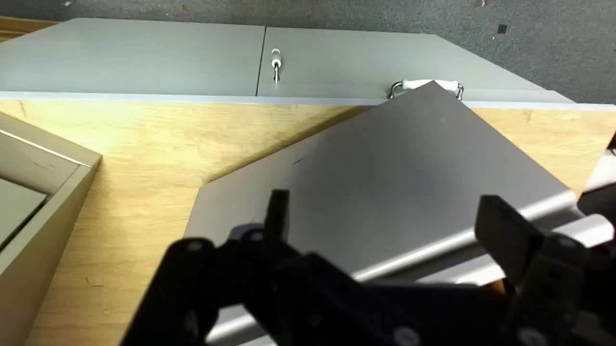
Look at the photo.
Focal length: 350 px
Prompt: Camera-to-pixel (178,231) range?
Response: Approximately 597 millimetres

Prompt: Give an estimate of the distance between pixel (456,245) and pixel (178,231).
Response: Approximately 475 millimetres

Prompt: I want to know how far pixel (456,245) is from the camera.
Response: Approximately 259 millimetres

